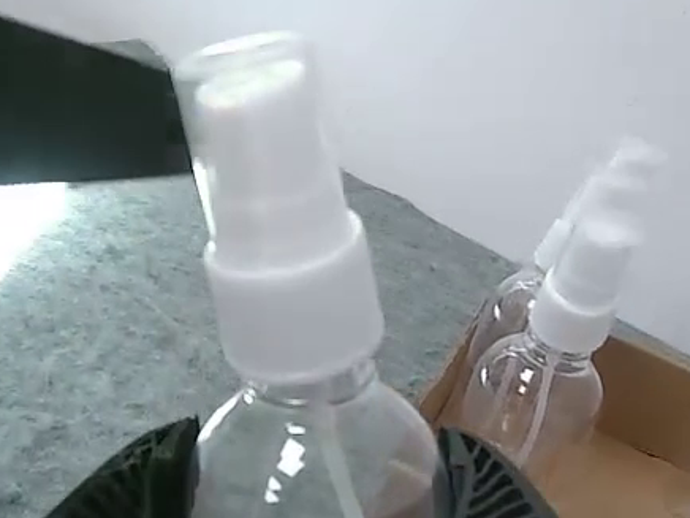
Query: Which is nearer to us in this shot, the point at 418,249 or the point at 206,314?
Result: point at 206,314
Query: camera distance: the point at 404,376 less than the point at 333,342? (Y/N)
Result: N
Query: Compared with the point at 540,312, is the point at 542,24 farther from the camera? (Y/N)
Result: Y
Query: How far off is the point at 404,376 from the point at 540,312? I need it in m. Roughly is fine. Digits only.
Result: 0.17
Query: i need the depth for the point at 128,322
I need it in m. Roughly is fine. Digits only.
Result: 0.36
